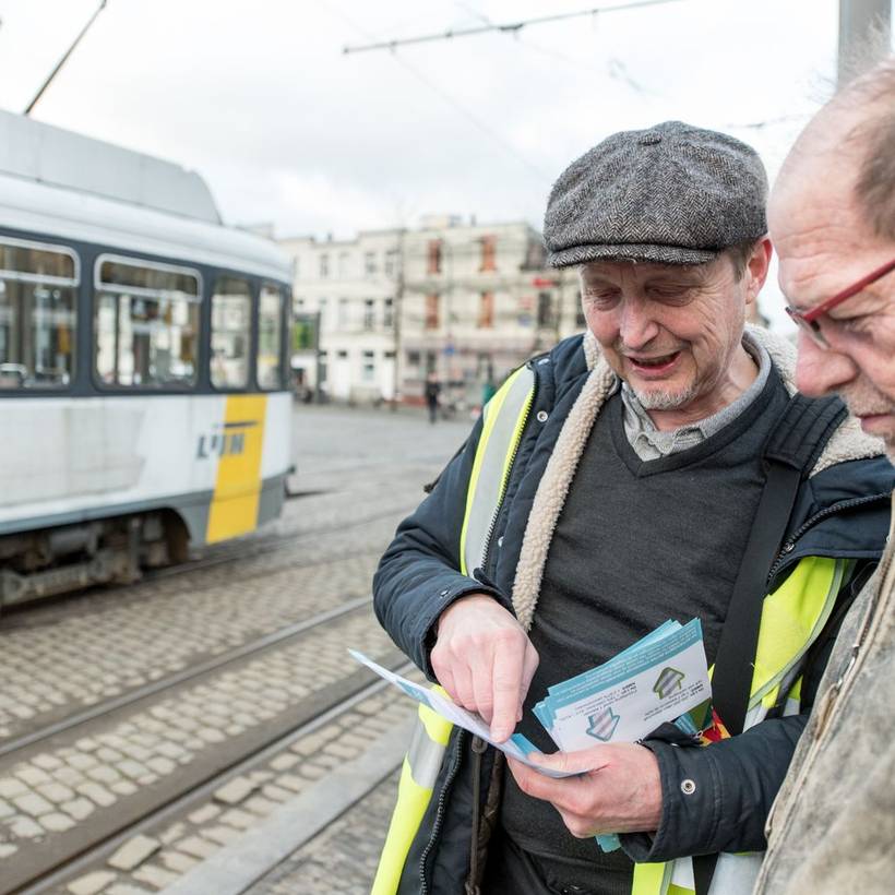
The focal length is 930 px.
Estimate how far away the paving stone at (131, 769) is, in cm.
438.7
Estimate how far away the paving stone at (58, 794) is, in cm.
412.9
